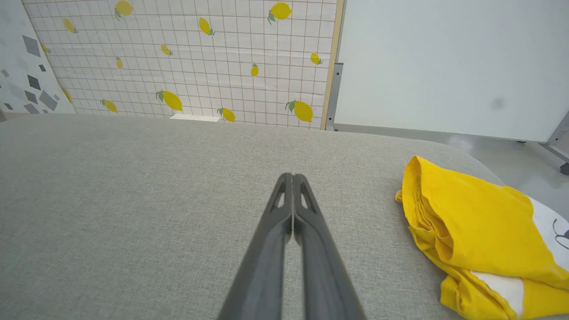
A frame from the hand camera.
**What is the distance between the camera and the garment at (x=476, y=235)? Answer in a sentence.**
The range from the camera to the garment at (x=476, y=235) is 207 millimeters.

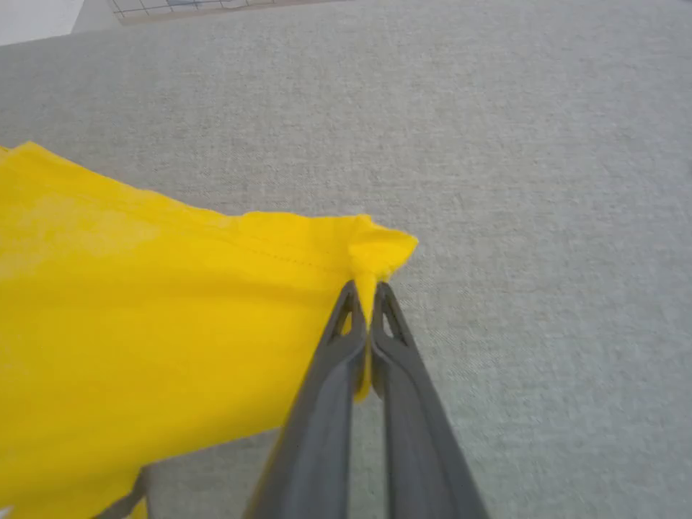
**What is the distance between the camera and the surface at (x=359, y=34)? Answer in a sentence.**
The range from the camera to the surface at (x=359, y=34) is 214 millimeters.

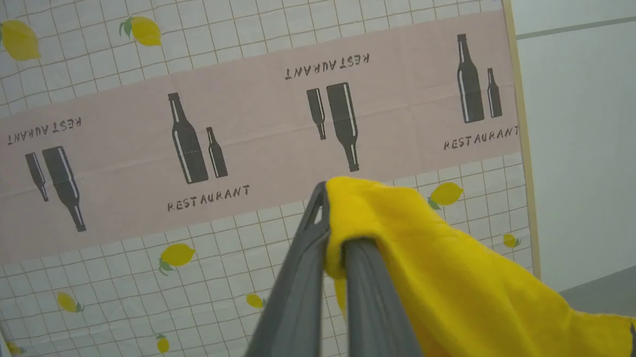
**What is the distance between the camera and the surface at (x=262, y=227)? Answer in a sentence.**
The range from the camera to the surface at (x=262, y=227) is 558 millimeters.

